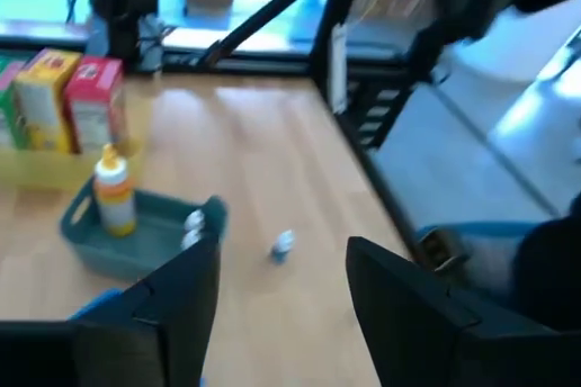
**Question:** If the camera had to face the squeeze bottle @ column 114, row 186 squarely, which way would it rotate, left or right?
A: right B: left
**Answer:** B: left

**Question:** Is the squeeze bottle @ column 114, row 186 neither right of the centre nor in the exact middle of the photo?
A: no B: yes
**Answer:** B: yes

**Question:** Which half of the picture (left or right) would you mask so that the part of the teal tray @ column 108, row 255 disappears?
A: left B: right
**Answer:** A: left

